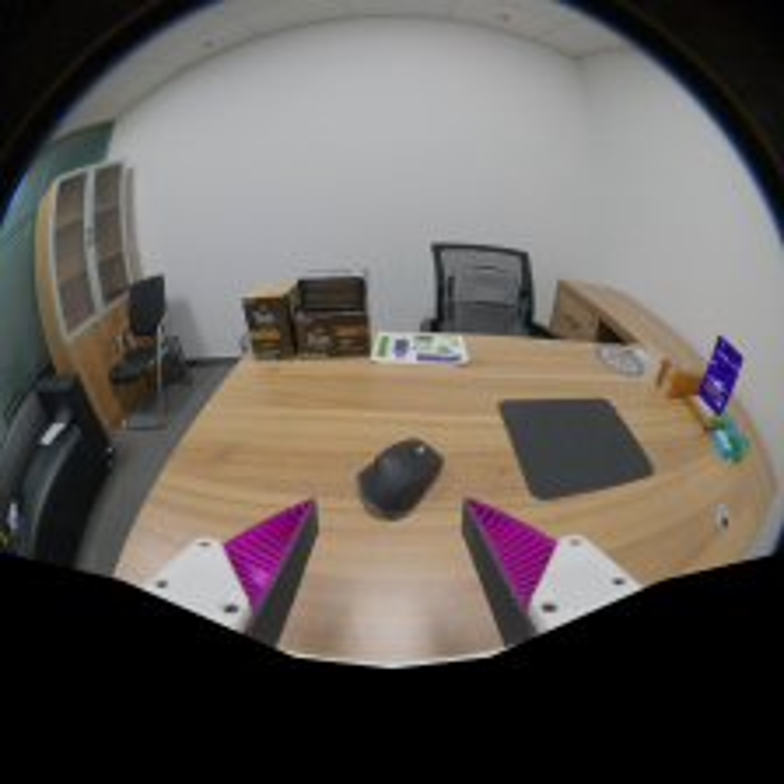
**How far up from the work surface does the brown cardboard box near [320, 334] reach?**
I'd say 8.9 centimetres.

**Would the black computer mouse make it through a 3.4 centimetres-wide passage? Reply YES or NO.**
NO.

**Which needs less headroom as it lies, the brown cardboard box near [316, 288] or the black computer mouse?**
The black computer mouse is less tall.

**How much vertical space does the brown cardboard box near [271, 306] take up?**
Its top is 14.8 centimetres up.

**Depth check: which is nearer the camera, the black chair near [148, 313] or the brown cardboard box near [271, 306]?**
The brown cardboard box sits closer.

